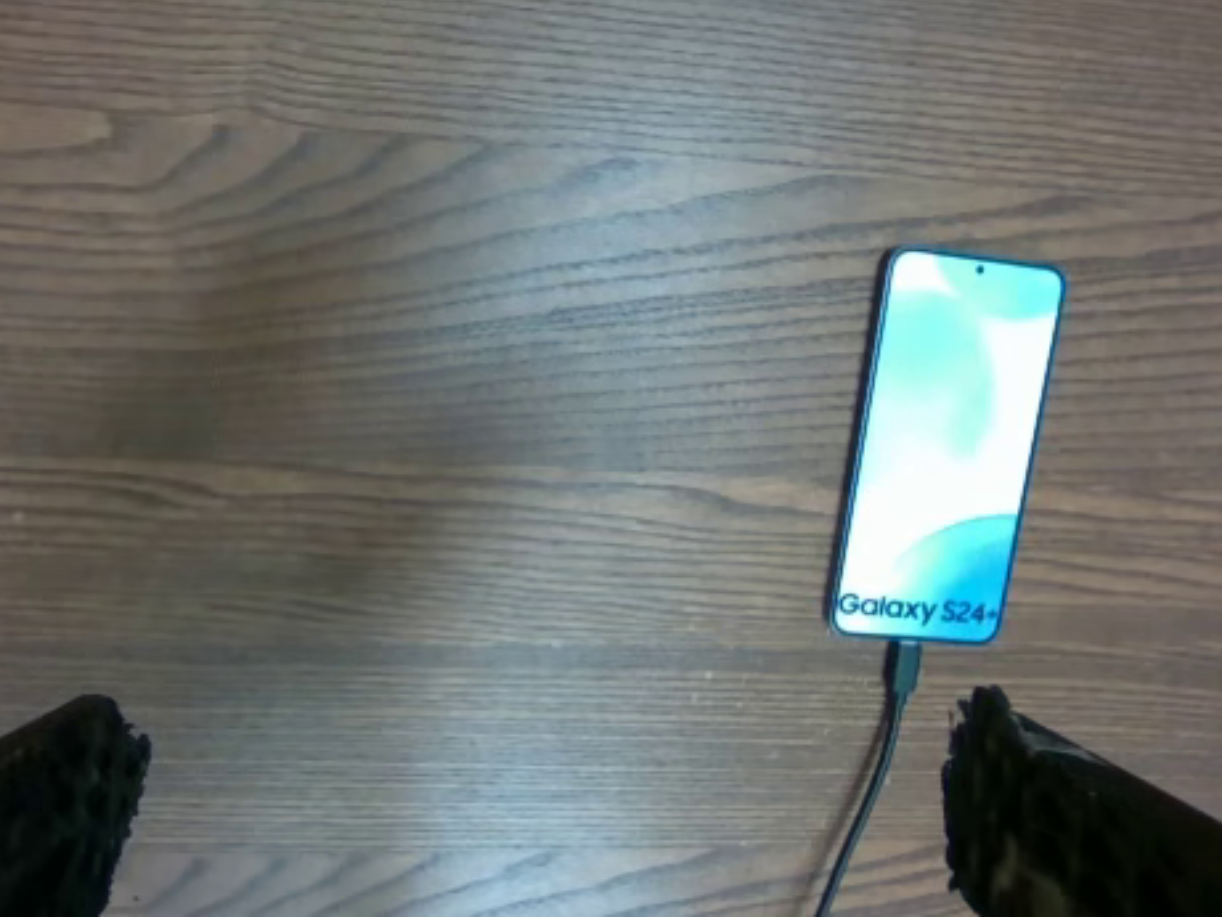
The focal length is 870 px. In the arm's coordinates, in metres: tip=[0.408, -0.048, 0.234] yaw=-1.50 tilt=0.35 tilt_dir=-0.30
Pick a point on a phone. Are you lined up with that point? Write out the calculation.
Phone: at (966, 308)
Spot straight below the gripper: (469, 449)
Offset right in the image ≈ 0.193 m
Offset up in the image ≈ 0.055 m
Image right, in the arm's axes = (cos(yaw), sin(yaw)) = (cos(-1.50), sin(-1.50)) = (0.071, -0.997)
Image up, in the arm's axes = (-sin(yaw), cos(yaw)) = (0.997, 0.071)
Move = offset right × image right + offset up × image up = 0.193 × (0.071, -0.997) + 0.055 × (0.997, 0.071) = (0.069, -0.189) m
New position = tip + move = (0.408, -0.048) + (0.069, -0.189) = (0.477, -0.237) m
Length of the move = √(0.069² + (-0.189)²) = 0.201 m
Lined up (within 0.02 m)? 0.201 ≥ 0.02, so no
